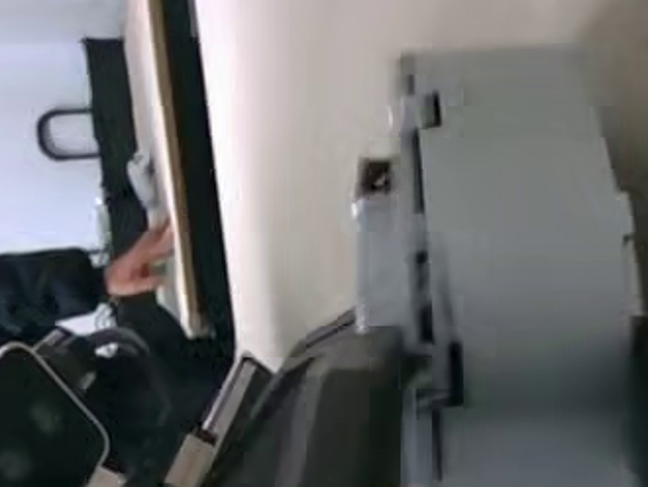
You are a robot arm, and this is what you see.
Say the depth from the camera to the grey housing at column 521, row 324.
~0.09 metres
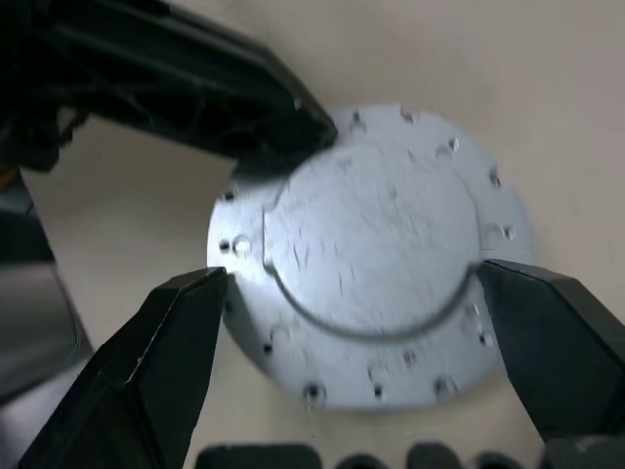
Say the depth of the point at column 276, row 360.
~0.09 metres
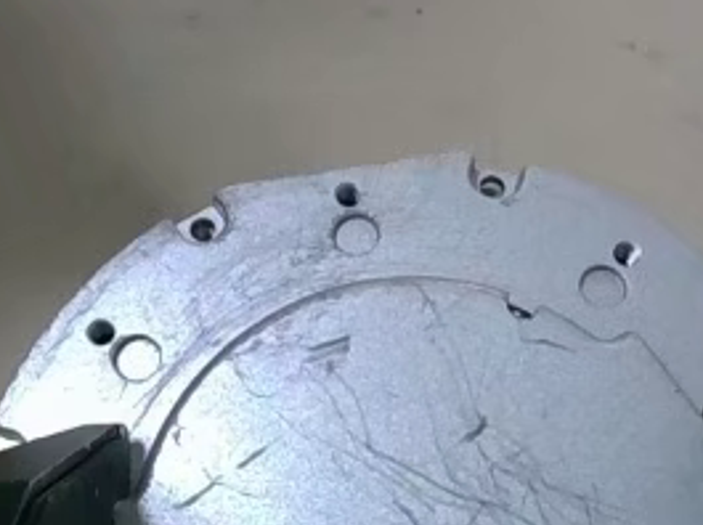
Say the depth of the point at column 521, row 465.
~0.10 metres
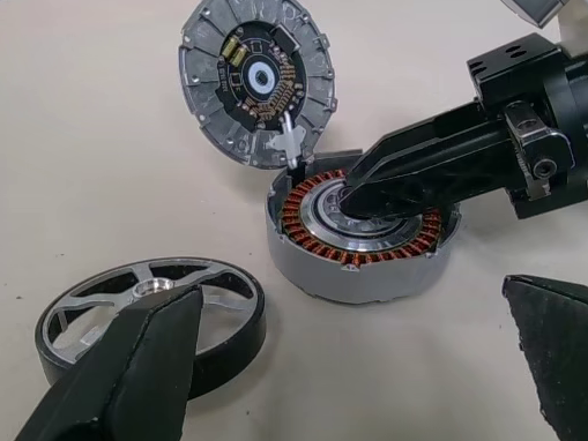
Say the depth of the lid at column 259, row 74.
~0.22 metres
